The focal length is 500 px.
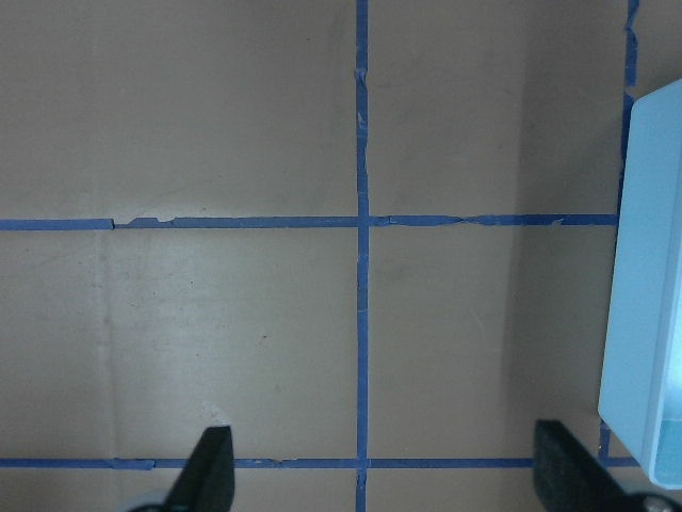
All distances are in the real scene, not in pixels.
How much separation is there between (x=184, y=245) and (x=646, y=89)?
43.5 cm

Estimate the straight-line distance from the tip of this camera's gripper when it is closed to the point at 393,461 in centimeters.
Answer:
35.9

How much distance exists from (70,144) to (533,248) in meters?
0.430

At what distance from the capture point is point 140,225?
0.456 metres

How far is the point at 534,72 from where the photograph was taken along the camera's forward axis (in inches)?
17.02

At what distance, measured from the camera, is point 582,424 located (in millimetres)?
479

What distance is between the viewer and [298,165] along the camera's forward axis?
447 mm

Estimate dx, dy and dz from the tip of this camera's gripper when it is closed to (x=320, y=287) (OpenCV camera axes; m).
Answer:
(-0.033, -0.028, 0.303)

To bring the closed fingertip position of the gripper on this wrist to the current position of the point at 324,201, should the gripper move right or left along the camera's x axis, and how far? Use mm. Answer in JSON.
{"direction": "left", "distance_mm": 29}

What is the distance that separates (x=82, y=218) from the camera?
45.6 cm

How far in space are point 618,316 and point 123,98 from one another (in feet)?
1.579

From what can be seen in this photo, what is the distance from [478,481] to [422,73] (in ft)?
1.286

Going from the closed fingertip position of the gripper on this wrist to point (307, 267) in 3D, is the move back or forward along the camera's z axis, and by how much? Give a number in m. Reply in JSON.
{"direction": "forward", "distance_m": 0.300}

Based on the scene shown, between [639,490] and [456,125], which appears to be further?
[639,490]

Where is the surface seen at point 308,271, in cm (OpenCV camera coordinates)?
(-3.2, 1.4, 46.1)

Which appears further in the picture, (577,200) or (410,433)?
(410,433)

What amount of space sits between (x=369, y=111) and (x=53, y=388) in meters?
0.401

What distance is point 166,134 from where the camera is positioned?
444 millimetres

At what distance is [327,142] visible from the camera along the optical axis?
443 mm

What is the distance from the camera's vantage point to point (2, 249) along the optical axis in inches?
18.16

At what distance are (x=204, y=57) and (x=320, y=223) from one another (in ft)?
0.581

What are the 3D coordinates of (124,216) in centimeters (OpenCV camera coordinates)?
(-20.1, -3.7, 45.5)

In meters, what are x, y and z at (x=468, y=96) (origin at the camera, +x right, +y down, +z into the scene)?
(0.110, -0.140, 0.436)

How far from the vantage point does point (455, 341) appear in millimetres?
469
